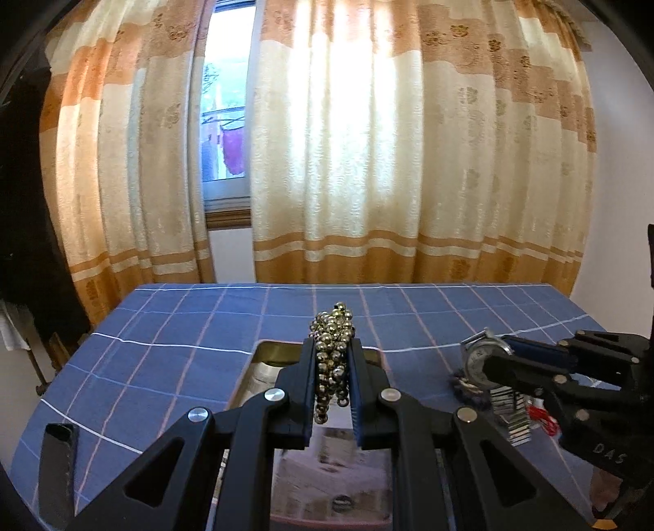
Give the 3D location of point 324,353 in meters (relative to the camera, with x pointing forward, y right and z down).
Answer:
(0.107, -0.002, 0.031)

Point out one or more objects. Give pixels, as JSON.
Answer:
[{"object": "bead chain", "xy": [332, 347]}]

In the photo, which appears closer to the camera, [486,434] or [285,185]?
[486,434]

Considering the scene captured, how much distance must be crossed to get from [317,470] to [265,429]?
179 mm

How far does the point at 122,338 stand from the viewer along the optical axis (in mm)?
313

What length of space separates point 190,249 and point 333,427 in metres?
0.699

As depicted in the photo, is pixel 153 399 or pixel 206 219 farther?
pixel 206 219

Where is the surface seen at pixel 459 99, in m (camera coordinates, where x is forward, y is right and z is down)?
(0.627, 0.462, -0.649)

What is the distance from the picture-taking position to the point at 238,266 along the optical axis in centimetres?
89.5

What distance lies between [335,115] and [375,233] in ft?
1.401

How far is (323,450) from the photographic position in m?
0.204

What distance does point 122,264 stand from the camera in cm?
70.9

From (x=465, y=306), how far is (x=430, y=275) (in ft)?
1.485

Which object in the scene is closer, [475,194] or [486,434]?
[486,434]

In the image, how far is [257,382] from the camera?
0.274m

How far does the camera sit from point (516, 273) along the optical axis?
0.967 metres

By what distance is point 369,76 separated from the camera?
578 mm

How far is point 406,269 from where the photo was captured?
86.8cm
